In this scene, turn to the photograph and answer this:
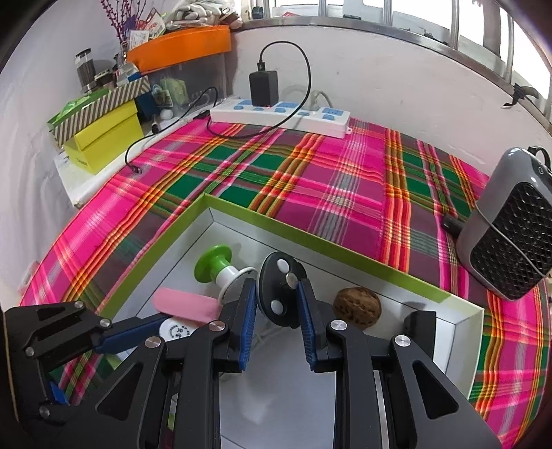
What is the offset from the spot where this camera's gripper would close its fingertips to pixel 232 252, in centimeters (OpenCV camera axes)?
(-3.5, -1.9, 4.1)

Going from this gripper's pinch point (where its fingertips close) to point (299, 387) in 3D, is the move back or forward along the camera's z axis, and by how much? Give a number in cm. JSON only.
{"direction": "back", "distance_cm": 2.3}

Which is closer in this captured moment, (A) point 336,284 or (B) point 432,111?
(A) point 336,284

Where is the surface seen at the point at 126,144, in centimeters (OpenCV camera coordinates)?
(-30.2, -17.9, 33.0)

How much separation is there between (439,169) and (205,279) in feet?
1.164

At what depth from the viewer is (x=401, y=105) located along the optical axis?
318mm

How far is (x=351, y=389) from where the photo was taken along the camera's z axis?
0.155ft

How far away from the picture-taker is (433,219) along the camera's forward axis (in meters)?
0.186

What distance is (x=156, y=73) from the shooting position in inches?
12.89

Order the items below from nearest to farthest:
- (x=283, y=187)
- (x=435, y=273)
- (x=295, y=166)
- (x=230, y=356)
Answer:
(x=230, y=356) → (x=435, y=273) → (x=283, y=187) → (x=295, y=166)

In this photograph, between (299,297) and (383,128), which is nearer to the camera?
(299,297)

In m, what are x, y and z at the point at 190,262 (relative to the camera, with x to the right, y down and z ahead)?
(-0.069, 0.026, 0.165)

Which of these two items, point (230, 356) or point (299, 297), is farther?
point (299, 297)

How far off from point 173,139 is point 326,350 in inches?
15.42

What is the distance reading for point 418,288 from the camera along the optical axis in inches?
4.49

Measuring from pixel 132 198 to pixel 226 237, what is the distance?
0.157 m

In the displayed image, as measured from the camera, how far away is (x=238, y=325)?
0.260ft

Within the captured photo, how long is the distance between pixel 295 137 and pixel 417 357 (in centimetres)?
30.4

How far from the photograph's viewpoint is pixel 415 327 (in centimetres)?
10.0

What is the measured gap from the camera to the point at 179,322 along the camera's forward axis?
114 mm

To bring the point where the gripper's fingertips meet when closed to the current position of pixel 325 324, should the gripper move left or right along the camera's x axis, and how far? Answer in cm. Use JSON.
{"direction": "right", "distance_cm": 2.0}

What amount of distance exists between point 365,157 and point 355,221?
129 millimetres

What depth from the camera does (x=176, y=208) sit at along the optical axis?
0.688 ft

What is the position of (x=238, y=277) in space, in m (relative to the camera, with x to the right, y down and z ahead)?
(-0.022, 0.027, 0.125)

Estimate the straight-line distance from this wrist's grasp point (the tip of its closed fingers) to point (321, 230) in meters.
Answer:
0.075

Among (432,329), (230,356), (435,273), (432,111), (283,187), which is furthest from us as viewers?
(432,111)

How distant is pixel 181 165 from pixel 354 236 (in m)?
0.235
